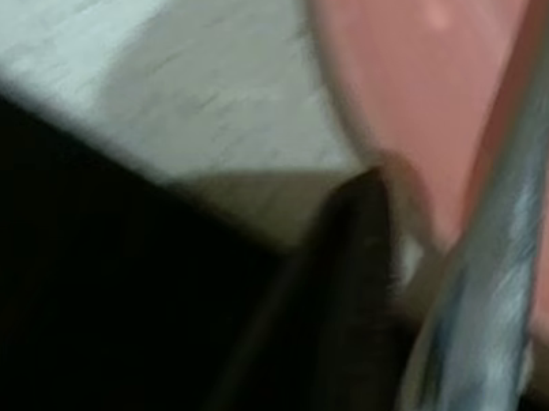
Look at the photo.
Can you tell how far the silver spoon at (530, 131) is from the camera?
Approx. 156 millimeters.

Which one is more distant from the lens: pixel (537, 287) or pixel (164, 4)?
Pixel (164, 4).

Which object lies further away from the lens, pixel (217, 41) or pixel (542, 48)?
Pixel (217, 41).

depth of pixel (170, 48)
Approx. 195 millimeters.

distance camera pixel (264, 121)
Approx. 189 millimeters.

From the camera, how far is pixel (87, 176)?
Approx. 194 millimeters.

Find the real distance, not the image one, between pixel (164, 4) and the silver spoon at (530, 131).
Approx. 83 millimeters.

